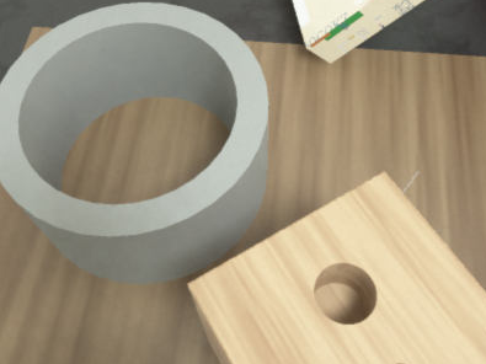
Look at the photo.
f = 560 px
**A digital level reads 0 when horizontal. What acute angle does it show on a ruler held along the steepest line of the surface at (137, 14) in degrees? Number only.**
0

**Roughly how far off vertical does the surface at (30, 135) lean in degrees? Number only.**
0

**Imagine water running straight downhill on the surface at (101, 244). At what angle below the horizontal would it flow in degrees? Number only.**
90

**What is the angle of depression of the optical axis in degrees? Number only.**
63

